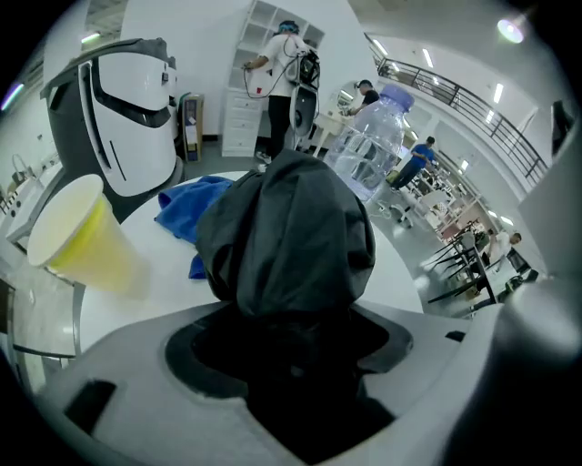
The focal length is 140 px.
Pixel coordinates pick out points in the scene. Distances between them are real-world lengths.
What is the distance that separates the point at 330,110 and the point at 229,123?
1.79 m

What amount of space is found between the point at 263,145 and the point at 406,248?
8.947 ft

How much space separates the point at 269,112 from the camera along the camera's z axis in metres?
1.05

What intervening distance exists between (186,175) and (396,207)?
3291 mm

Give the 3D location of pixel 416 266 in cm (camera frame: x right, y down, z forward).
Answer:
(180.7, 49.3, 155.7)

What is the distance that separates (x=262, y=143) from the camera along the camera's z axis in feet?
6.26

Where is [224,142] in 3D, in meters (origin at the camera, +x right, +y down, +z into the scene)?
(-0.751, -1.006, 1.284)

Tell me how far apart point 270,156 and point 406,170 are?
11.938 feet

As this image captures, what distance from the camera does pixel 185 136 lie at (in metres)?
0.93

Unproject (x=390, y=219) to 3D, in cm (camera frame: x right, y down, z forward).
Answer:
(168.6, -21.3, 203.6)

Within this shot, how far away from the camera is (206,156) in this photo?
52.67 inches

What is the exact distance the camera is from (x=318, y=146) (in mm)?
2122

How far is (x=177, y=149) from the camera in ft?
3.27

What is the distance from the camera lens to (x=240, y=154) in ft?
4.92

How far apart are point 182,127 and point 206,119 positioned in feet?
2.12

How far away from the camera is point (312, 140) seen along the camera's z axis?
2236mm

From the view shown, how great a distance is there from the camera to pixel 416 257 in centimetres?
169.0
